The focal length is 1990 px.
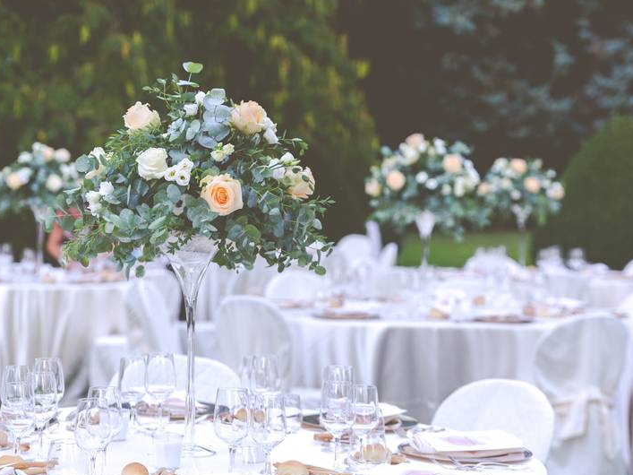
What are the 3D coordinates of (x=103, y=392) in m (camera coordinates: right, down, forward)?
(-0.52, 0.38, 4.87)

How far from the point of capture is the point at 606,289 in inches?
691

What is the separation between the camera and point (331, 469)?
17.1 feet

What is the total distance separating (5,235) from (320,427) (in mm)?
19140

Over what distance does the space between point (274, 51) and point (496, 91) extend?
16682 millimetres

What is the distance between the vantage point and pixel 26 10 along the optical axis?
2183 cm

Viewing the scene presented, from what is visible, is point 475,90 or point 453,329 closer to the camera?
point 453,329

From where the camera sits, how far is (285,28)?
25.7 m

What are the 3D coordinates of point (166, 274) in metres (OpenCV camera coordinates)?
(-1.14, 0.28, 15.01)

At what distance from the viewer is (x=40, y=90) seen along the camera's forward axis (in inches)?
833

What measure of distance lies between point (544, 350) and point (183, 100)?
4.76 metres

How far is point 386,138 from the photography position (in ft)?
140

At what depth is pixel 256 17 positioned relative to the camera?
24841 millimetres

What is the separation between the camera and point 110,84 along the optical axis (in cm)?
2128

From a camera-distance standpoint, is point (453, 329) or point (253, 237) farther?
point (453, 329)

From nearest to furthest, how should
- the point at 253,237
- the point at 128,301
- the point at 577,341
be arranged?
the point at 253,237, the point at 577,341, the point at 128,301

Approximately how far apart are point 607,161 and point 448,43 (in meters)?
14.7

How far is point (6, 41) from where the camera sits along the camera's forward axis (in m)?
21.2

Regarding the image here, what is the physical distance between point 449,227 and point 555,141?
29.6 meters

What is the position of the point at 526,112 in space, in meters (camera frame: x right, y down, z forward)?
(4.23, -2.52, 40.14)

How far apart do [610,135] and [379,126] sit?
15413 mm

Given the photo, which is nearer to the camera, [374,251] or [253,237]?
[253,237]

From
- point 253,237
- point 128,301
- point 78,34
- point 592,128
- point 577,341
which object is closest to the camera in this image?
point 253,237
